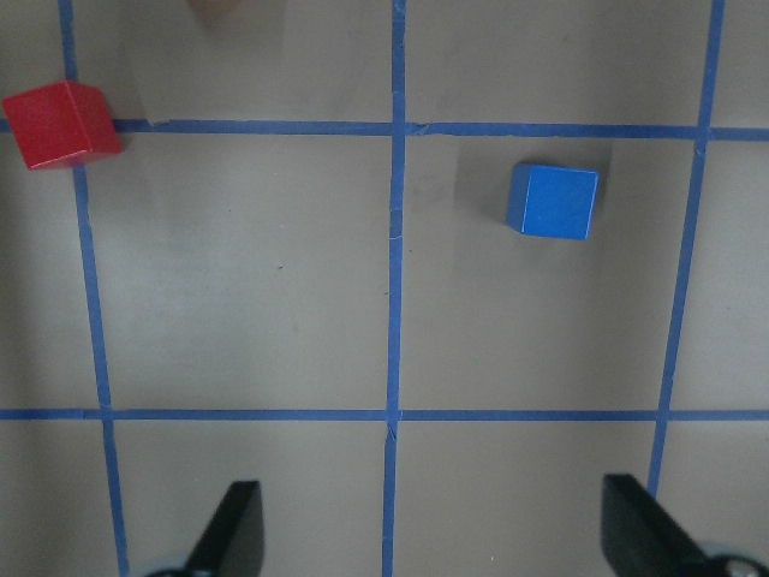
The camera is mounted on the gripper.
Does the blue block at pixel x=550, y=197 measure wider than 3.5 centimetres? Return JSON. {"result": true}
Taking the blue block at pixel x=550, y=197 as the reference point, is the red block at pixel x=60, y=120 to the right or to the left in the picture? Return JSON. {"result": "left"}
